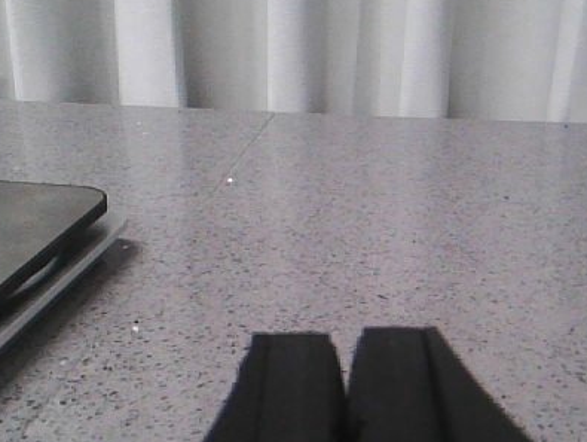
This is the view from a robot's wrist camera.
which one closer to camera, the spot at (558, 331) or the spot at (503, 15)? The spot at (558, 331) is closer to the camera.
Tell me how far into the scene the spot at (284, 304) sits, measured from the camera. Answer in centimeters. It's roughly 35.9cm from the lens.
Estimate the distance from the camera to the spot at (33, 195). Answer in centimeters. The depth is 39.3cm.
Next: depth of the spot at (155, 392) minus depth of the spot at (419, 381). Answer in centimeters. 20.1cm farther.
